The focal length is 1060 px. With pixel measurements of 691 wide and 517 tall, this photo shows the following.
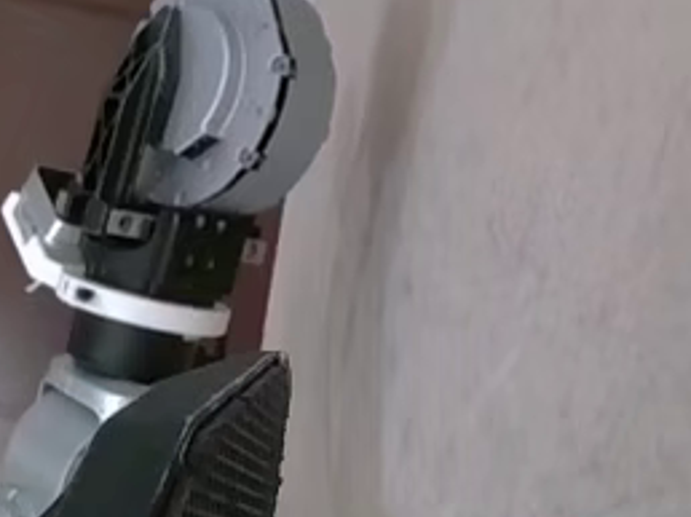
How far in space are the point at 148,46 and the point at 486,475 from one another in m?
0.172

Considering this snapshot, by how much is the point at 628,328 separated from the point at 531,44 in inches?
4.22

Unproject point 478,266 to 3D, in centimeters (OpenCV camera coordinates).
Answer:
(3.8, 0.2, 29.9)

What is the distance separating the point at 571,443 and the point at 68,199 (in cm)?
18.8

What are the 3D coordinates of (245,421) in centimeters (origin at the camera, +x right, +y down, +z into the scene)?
(-0.8, 1.4, 8.8)

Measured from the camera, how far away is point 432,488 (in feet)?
1.012

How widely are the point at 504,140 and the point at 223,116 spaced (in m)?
0.089

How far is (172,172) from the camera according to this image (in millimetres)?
337

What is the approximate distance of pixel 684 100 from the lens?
199 millimetres

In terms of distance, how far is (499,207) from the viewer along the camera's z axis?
0.952 ft

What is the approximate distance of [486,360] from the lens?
0.929ft

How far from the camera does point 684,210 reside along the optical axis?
0.192 m

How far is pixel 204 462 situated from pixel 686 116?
14.7 centimetres

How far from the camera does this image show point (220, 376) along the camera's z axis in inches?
3.72

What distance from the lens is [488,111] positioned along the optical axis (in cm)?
30.8

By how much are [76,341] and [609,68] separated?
21.0cm

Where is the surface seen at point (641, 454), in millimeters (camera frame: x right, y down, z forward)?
(56, 37, 193)

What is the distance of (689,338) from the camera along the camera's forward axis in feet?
0.596
